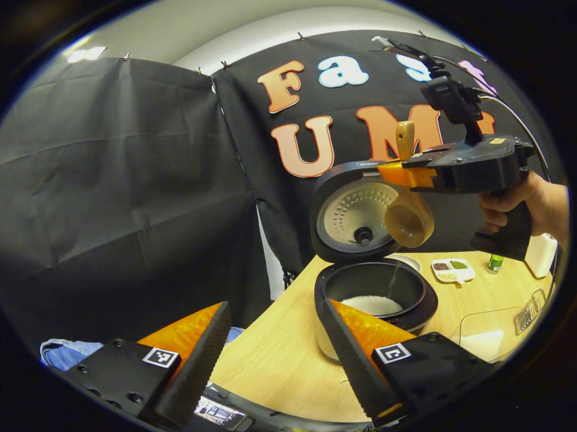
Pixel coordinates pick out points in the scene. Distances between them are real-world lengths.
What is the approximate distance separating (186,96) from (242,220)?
2.806ft

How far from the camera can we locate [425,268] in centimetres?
58.2

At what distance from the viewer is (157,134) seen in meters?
0.611

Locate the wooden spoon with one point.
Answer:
(409,219)

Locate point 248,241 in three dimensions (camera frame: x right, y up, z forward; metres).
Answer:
(-0.226, -0.163, 1.107)

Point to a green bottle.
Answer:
[495, 263]

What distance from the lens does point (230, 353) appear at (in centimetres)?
34.4

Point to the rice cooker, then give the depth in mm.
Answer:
(374,299), 429 mm

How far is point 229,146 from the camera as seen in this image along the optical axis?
102.8 centimetres

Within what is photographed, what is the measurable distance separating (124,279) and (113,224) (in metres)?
0.205

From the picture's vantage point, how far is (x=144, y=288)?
0.510 meters

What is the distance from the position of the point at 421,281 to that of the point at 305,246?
86.4cm

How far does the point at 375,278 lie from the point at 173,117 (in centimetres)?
104.3

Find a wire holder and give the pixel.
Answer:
(528, 311)

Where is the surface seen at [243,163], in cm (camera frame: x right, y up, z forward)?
(-25.8, 34.9, 109.6)

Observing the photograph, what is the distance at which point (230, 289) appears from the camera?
3.124 ft

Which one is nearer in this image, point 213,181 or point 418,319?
point 418,319

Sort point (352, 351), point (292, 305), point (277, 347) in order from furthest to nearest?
point (292, 305) → point (277, 347) → point (352, 351)

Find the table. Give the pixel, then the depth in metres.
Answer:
(276, 361), 0.316 metres

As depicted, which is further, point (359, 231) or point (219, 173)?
point (219, 173)

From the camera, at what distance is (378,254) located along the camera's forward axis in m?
0.441

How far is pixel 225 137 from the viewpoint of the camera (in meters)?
1.009

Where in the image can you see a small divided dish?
[453, 270]
